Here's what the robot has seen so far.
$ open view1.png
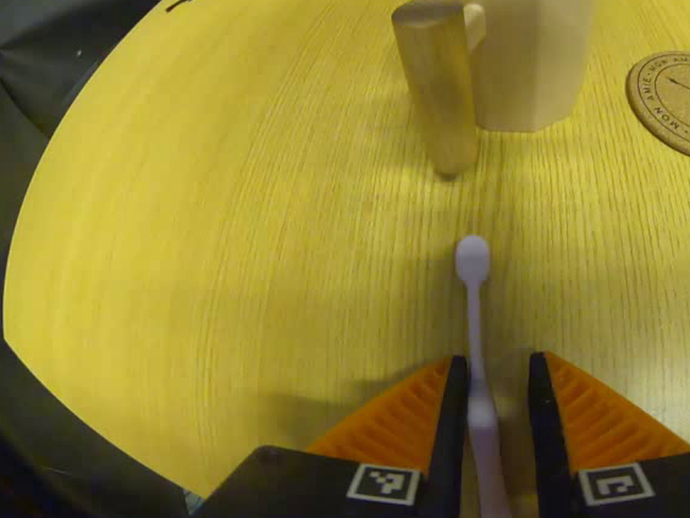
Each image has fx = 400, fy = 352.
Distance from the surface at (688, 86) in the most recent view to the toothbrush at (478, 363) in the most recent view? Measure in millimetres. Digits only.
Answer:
211
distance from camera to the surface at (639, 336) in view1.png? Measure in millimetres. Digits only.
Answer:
124
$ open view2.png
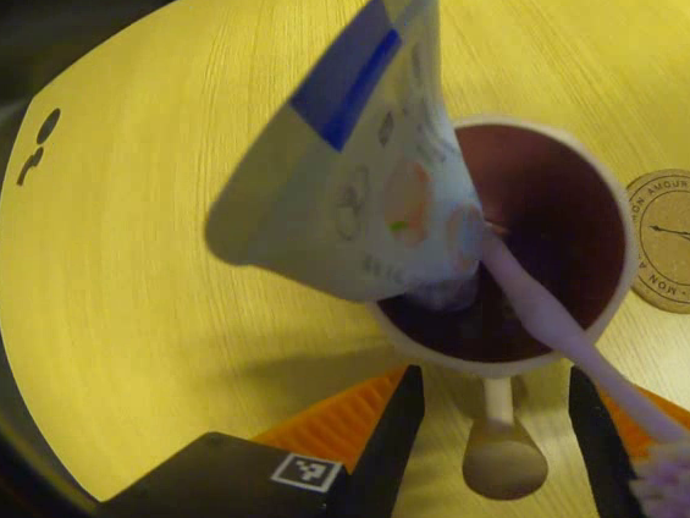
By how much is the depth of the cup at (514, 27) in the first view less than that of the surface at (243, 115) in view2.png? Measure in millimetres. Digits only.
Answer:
155
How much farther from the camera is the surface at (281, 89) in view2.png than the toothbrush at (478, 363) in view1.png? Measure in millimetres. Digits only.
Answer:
117
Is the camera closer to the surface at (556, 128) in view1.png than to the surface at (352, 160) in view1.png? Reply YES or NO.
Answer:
YES.
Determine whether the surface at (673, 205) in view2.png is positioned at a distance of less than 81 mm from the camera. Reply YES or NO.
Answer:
NO.
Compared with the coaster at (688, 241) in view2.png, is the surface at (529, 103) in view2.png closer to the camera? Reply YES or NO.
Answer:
NO.
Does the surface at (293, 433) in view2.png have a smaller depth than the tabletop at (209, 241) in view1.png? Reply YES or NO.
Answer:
YES.
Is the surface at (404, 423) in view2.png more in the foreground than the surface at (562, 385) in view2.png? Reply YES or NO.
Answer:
YES.
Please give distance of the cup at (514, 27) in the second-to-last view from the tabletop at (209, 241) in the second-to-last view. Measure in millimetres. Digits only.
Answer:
202
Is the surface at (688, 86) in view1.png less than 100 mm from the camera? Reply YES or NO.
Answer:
NO.
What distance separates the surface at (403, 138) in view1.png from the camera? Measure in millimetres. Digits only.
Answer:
197
